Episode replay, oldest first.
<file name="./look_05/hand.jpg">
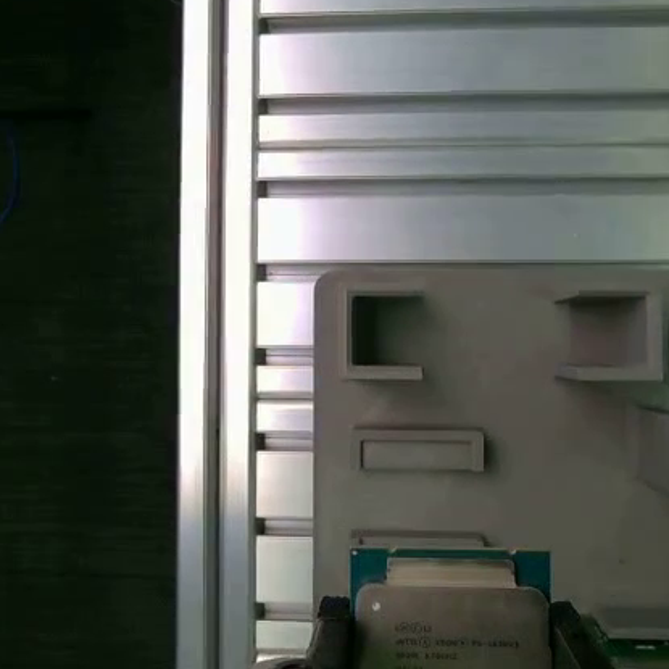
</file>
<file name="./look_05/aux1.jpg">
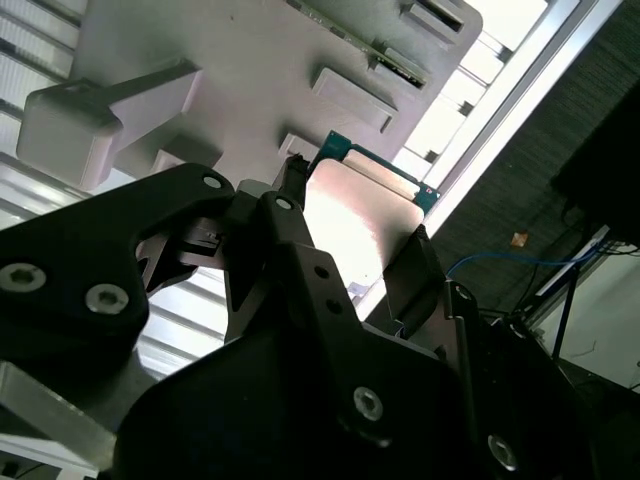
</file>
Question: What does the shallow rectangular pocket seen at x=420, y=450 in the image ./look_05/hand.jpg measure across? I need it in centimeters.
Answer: 1.8cm

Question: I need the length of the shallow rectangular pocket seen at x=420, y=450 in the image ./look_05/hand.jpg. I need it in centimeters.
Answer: 5.6cm

